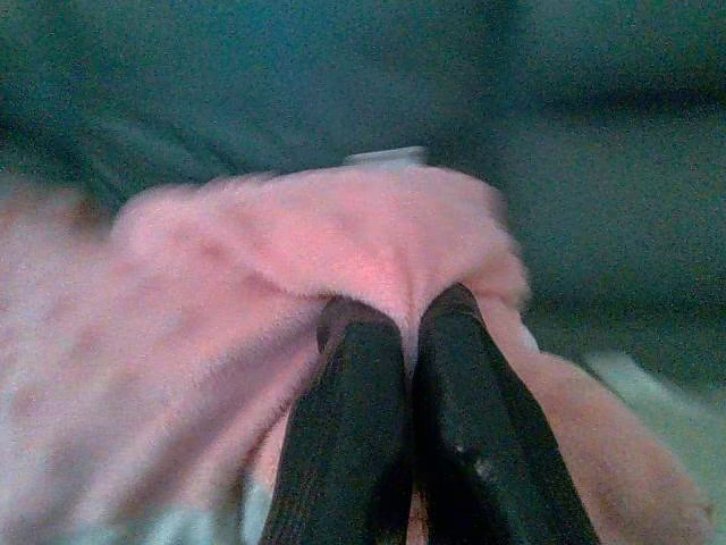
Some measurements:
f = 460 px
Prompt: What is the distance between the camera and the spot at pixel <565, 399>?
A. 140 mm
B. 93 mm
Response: B

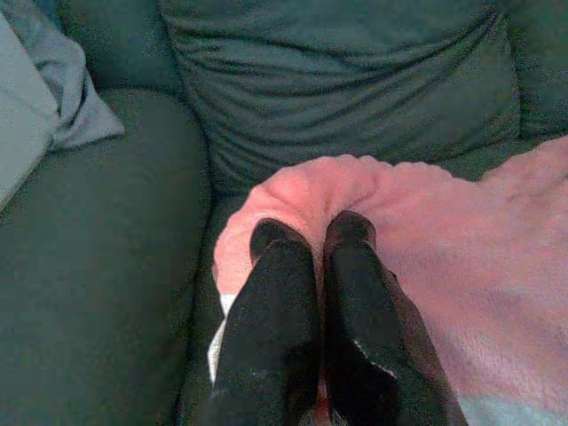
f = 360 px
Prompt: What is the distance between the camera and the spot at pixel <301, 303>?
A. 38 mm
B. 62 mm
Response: B

